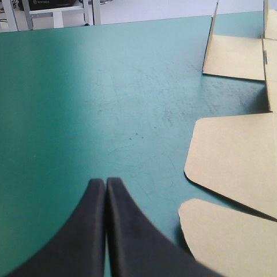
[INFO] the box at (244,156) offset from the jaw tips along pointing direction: 22 centimeters.
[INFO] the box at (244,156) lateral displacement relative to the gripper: 17 centimeters to the right.
